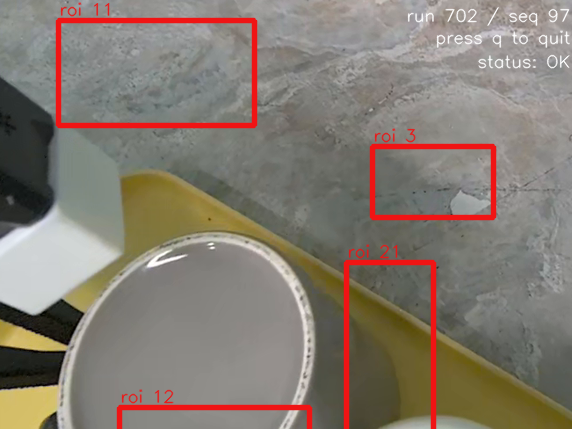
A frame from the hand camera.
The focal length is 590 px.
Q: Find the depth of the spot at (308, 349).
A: 6.9 inches
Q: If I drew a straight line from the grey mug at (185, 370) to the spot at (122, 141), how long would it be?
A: 8.7 inches
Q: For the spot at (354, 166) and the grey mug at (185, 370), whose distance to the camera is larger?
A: the spot at (354, 166)
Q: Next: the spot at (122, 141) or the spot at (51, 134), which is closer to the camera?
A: the spot at (51, 134)
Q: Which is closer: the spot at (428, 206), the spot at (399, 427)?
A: the spot at (399, 427)
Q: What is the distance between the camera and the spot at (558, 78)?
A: 12.1 inches
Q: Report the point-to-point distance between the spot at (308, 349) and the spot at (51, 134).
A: 3.2 inches
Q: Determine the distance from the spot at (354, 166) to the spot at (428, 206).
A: 1.9 inches
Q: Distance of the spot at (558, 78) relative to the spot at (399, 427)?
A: 8.5 inches
